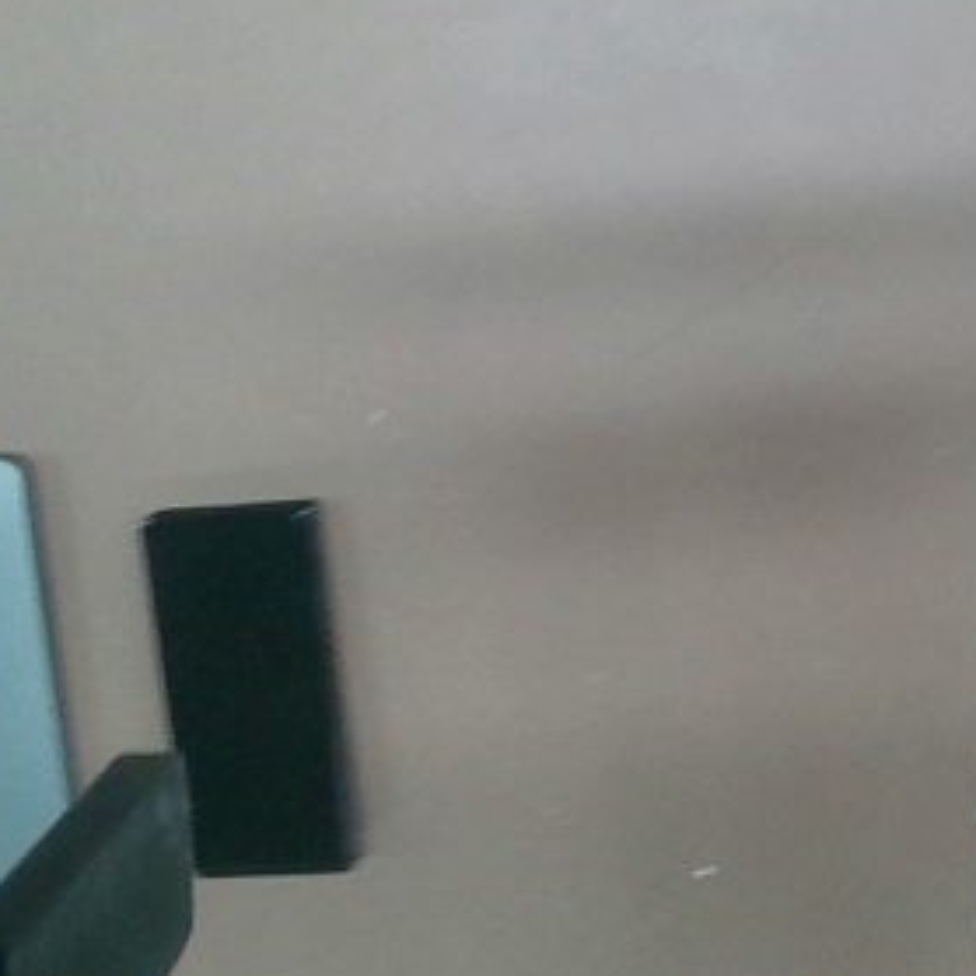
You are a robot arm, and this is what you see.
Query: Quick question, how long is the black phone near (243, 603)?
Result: 16 centimetres.
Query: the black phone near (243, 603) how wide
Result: 7 centimetres.
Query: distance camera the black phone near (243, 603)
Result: 54 centimetres.
